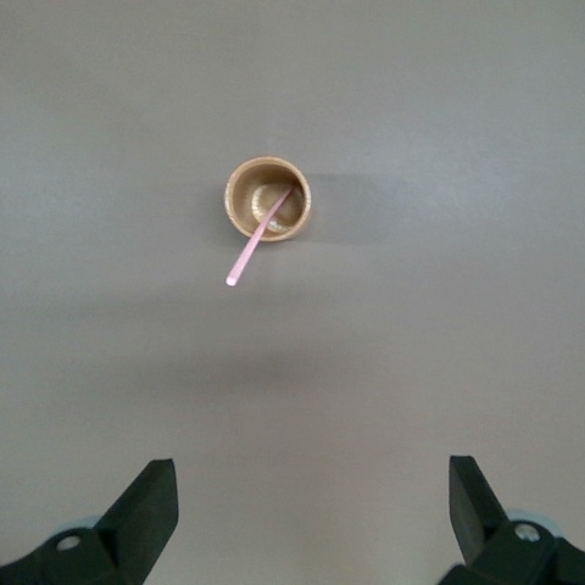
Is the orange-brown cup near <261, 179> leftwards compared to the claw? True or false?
true

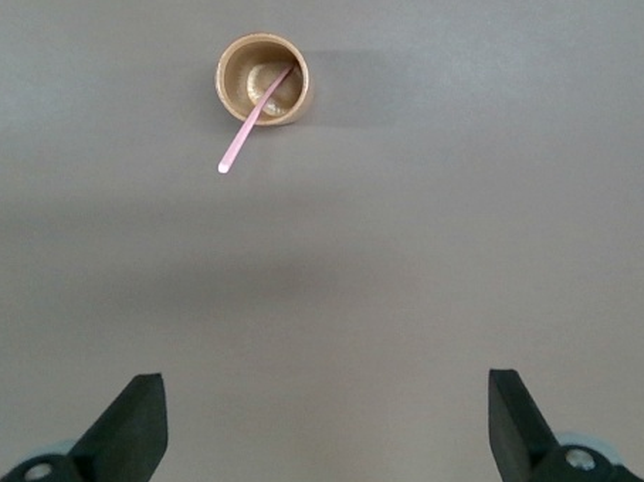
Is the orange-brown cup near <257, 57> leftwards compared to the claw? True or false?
true

